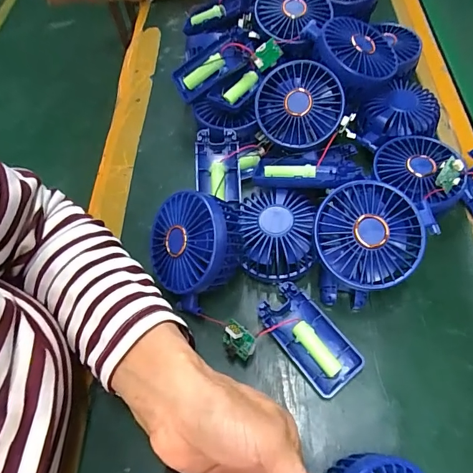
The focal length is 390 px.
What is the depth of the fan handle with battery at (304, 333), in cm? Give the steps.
Edges: (263, 300), (341, 389)
Actual span ≈ 10.0 cm
Span in pixels = √((341 − 263)² + (389 − 300)²) = 118 px
Depth = focal length × actual span / span in pixels = 390 × 10.0 / 118 = 33.1 cm
